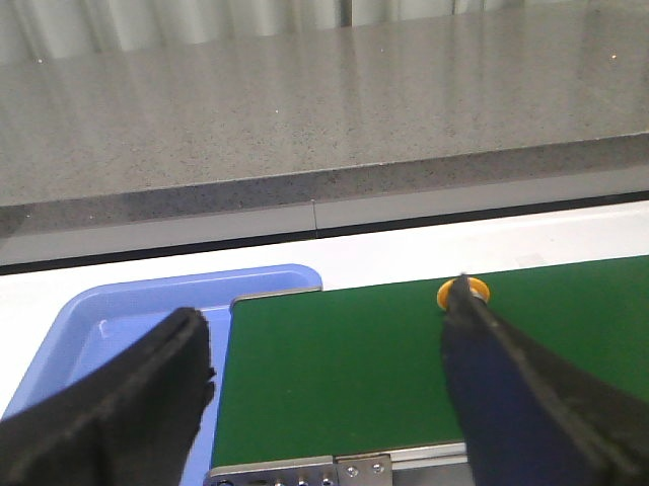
For alignment with the green conveyor belt, how much vertical motion in the tool frame does the gripper need? Reply in plain English.
Answer:
154 mm down in the wrist view.
Along the direction of approach, how far does the green conveyor belt lie ahead of the tips? Reply in plain English.
Answer:
Around 201 mm forward.
Which way to the green conveyor belt from the tool tip, left or right? Reply in plain English.
Answer:
The answer is right.
